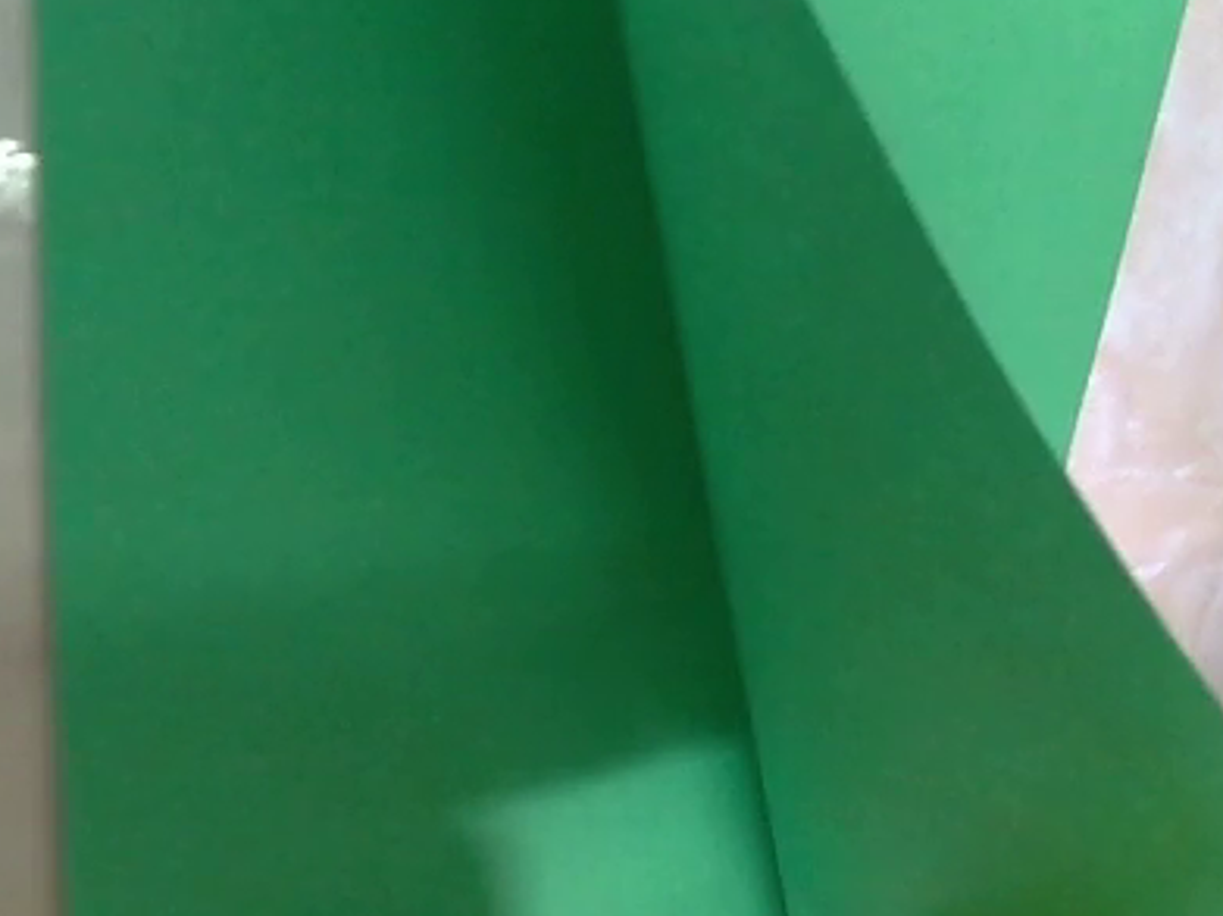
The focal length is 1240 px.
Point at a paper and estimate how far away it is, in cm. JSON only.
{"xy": [408, 683], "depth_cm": 8.3}
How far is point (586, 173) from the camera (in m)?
0.080
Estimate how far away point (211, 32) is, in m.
0.063
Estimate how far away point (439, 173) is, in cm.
7.4
